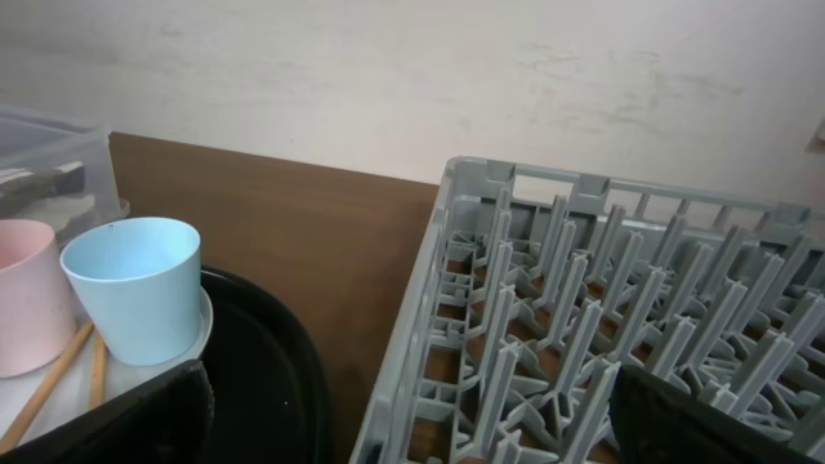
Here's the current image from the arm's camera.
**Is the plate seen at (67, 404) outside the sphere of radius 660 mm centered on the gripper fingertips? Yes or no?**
No

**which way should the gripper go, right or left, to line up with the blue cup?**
left

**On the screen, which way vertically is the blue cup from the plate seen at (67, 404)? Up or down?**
up

